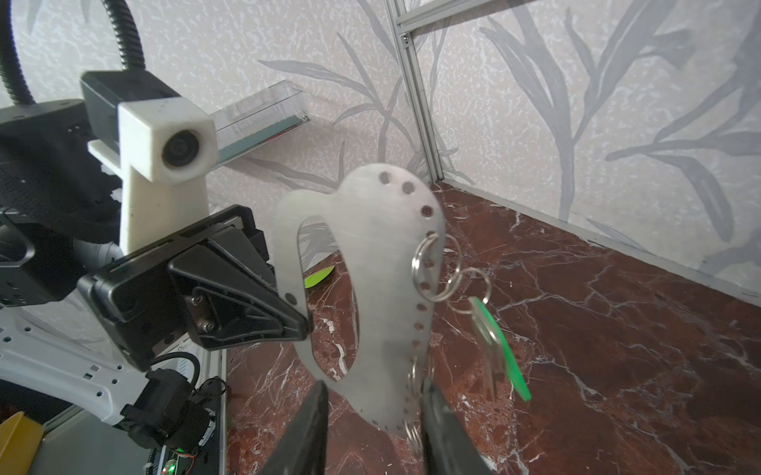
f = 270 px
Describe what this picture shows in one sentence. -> A black robot gripper on the left holds a silver metal plate with holes and hooks above a dark reddish marbled surface, in front of pale walls with a grey leaf pattern.
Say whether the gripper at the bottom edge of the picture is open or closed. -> Open, with its fingers apart.
Is the metal plate at x=371, y=254 within a radius of 3 cm around the gripper fingertips? -> No
